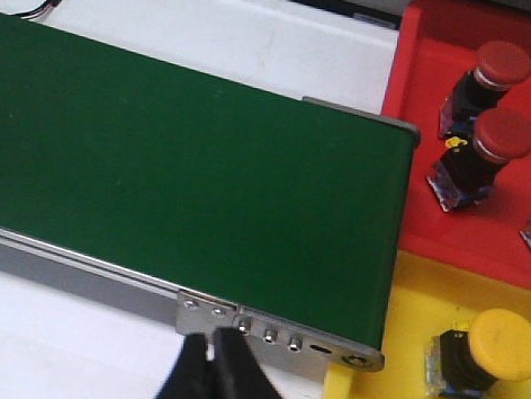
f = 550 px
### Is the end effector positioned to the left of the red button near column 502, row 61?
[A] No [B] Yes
[B]

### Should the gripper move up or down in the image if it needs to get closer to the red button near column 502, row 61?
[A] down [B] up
[B]

